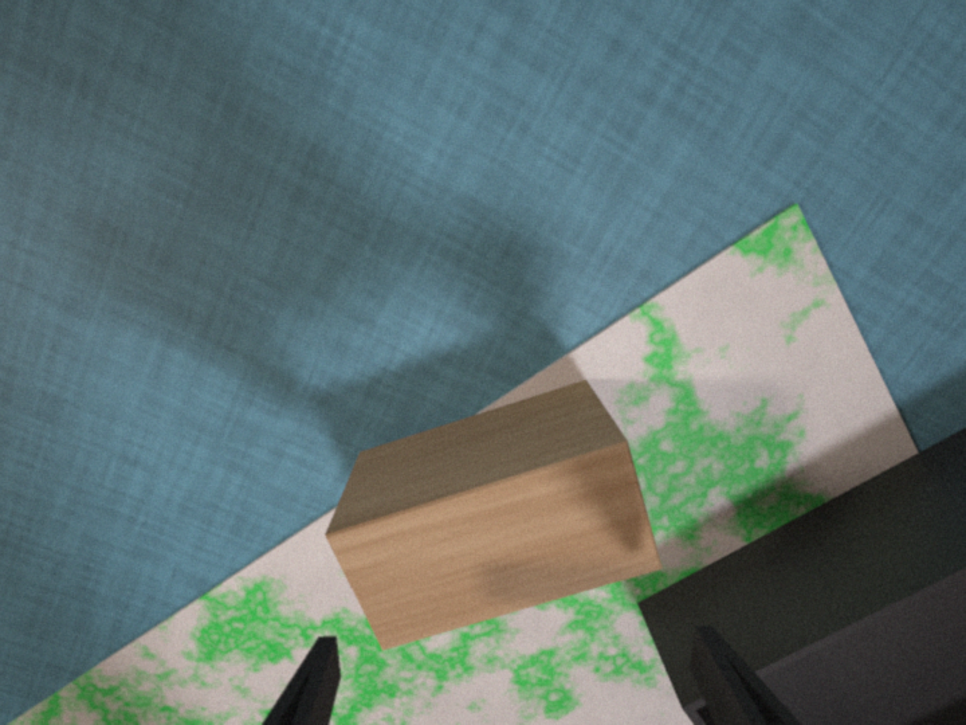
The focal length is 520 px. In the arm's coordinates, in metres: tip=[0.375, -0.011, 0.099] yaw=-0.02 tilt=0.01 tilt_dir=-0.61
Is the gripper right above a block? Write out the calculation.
Block: pixel (491, 516)
Spot straight below the gripper: (507, 571)
Gap right in the image ≈ -0.005 m
Gap up in the image ≈ 0.019 m
Image right, in the arm's axes = (cos(yaw), sin(yaw)) = (cos(-0.02), sin(-0.02)) = (1.000, -0.020)
Image up, in the arm's axes = (-sin(yaw), cos(yaw)) = (0.020, 1.000)
Move = gap right × image right + gap up × image up = -0.005 × (1.000, -0.020) + 0.019 × (0.020, 1.000) = (-0.005, 0.019) m
Goal = tip + move = (0.375, -0.011) + (-0.005, 0.019) = (0.370, 0.008) m
Length of the move = √((-0.005)² + 0.019²) = 0.01965 m
Lined up (within 0.02 m)? 0.01965 < 0.02, so yes
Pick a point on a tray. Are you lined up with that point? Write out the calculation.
Tray: pixel (839, 594)
Spot straight below the gripper: (507, 571)
Gap right in the image ≈ 0.115 m
Gap up in the image ≈ -0.025 m
Image right, in the arm's axes = (cos(yaw), sin(yaw)) = (cos(-0.02), sin(-0.02)) = (1.000, -0.020)
Image up, in the arm's axes = (-sin(yaw), cos(yaw)) = (0.020, 1.000)
Move = gap right × image right + gap up × image up = 0.115 × (1.000, -0.020) + (-0.025) × (0.020, 1.000) = (0.115, -0.027) m
Goal = tip + move = (0.375, -0.011) + (0.115, -0.027) = (0.490, -0.038) m
Length of the move = √(0.115² + (-0.027)²) = 0.118 m
Lined up (within 0.02 m)? 0.118 ≥ 0.02, so no
